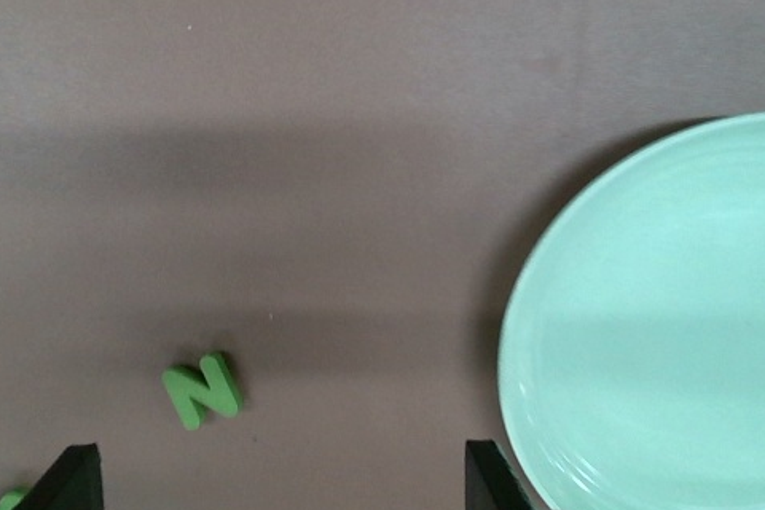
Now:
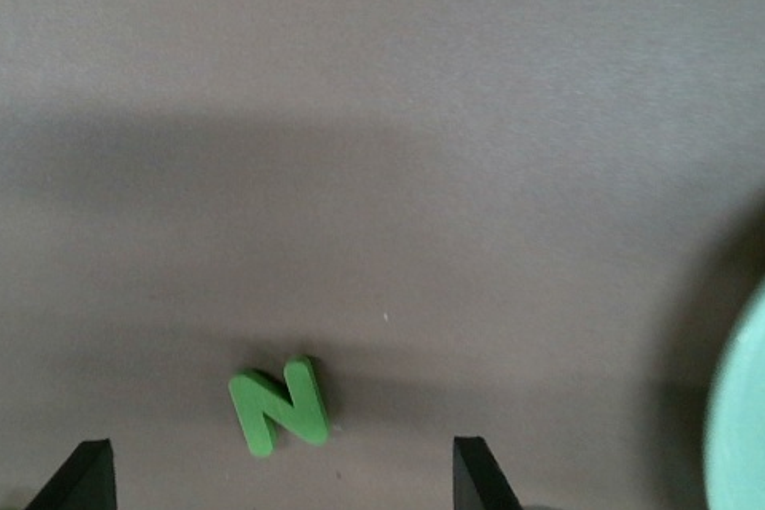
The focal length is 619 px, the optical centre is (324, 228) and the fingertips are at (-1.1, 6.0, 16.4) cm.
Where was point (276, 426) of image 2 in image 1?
[200, 405]
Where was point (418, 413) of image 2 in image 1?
[307, 383]
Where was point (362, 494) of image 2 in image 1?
[273, 451]
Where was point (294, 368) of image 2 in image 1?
[207, 361]
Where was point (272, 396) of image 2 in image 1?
[194, 383]
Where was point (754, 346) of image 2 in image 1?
[529, 285]
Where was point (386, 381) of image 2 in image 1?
[281, 359]
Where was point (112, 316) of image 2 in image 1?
[76, 333]
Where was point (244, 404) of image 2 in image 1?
[175, 391]
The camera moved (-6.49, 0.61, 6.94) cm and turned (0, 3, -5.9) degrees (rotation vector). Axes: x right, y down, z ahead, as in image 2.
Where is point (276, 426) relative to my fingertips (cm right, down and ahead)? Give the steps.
In image 1: (200, 405)
Lens distortion: small
With the camera's turn undone = (200, 405) rotated by (0, -3, 5.9) degrees = (148, 392)
Shift in x = 148 - 276 = -128 px
Pixels from centre = 148 - 324 = -176 px
Depth = (focal length * move right - pixels from centre * move ahead) / shift = (619 * (-6.49) - (-176) * 6.94) / (-128) = (-4017.31 - (-1221.44)) / (-128) = -2795.87 / (-128) = 21.8 cm
Right of the camera = (x - centre x) * depth / focal length = (276 - 324) * 21.8 / 619 = -1.7 cm
Down from the camera = (y - centre y) * depth / focal length = (426 - 228) * 21.8 / 619 = 7.0 cm
From the fingertips = (right, down, depth) - fingertips = (-1.7, 7.0, 21.8) - (-1.1, 6.0, 16.4) = (-0.6, 1.0, 5.4) cm
Between the fingers? no
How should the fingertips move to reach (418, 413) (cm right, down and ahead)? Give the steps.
In image 1: (307, 383)
Lens distortion: small
With the camera's turn undone = (307, 383) rotated by (0, -3, 5.9) degrees = (259, 379)
Shift in x = 259 - 418 = -159 px
Pixels from centre = 259 - 324 = -65 px
Depth = (focal length * move right - pixels from centre * move ahead) / shift = (619 * (-6.49) - (-65) * 6.94) / (-159) = (-4017.31 - (-451.1)) / (-159) = -3566.21 / (-159) = 22.4 cm
Right of the camera = (x - centre x) * depth / focal length = (418 - 324) * 22.4 / 619 = 3.4 cm
Down from the camera = (y - centre y) * depth / focal length = (413 - 228) * 22.4 / 619 = 6.7 cm
From the fingertips = (right, down, depth) - fingertips = (3.4, 6.7, 22.4) - (-1.1, 6.0, 16.4) = (4.5, 0.7, 6.0) cm
Between the fingers? no
